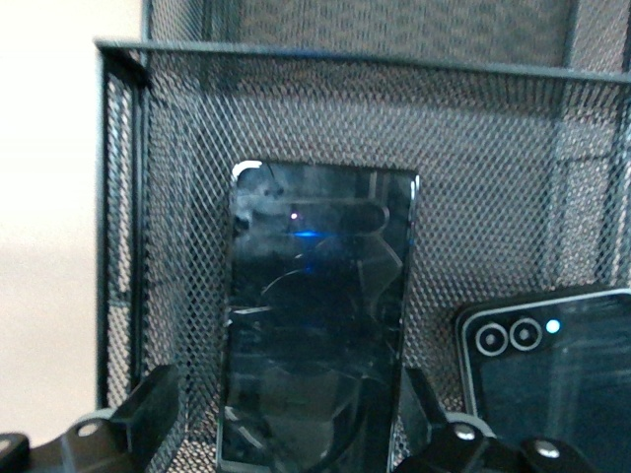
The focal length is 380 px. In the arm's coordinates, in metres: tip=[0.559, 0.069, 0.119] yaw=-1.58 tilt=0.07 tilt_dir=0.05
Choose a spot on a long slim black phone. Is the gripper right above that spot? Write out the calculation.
Long slim black phone: pixel (315, 325)
Where the gripper would land: (292, 376)
Error right in the picture ≈ 0.011 m
Error up in the picture ≈ 0.027 m
Picture right, in the arm's axes = (cos(yaw), sin(yaw)) = (cos(-1.58), sin(-1.58)) = (-0.009, -1.000)
Picture up, in the arm's axes = (-sin(yaw), cos(yaw)) = (1.000, -0.009)
Move = error right × picture right + error up × picture up = 0.011 × (-0.009, -1.000) + 0.027 × (1.000, -0.009) = (0.027, -0.011) m
Goal = tip + move = (0.559, 0.069) + (0.027, -0.011) = (0.586, 0.058) m
Length of the move = √(0.027² + (-0.011)²) = 0.029 m
Lined up (within 0.02 m)? 0.029 ≥ 0.02, so no
